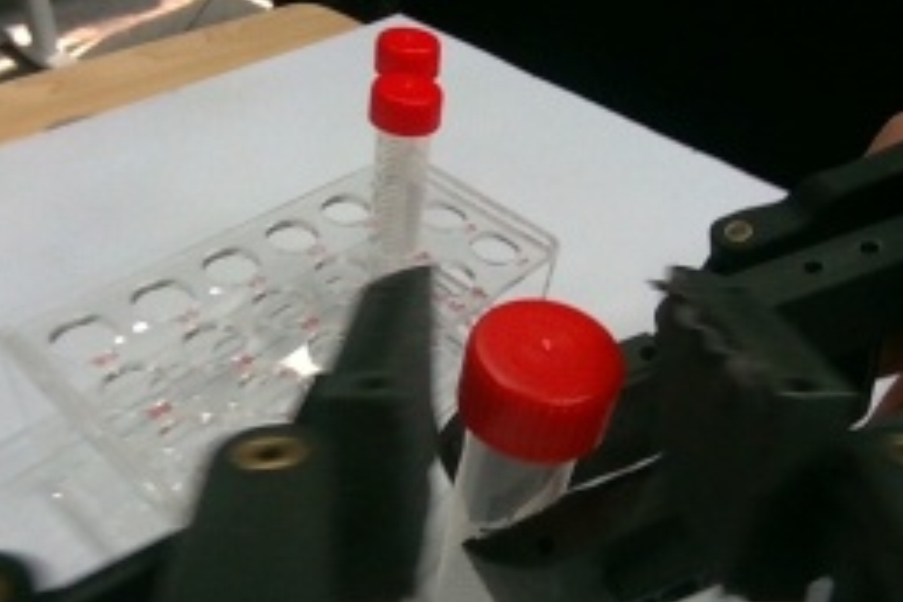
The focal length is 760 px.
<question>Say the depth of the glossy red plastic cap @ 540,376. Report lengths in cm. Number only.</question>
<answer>10</answer>
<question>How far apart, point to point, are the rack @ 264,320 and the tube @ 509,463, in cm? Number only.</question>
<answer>14</answer>
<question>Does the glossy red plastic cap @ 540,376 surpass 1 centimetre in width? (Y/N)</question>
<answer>Y.</answer>
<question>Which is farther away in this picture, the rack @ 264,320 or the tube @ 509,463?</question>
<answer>rack</answer>
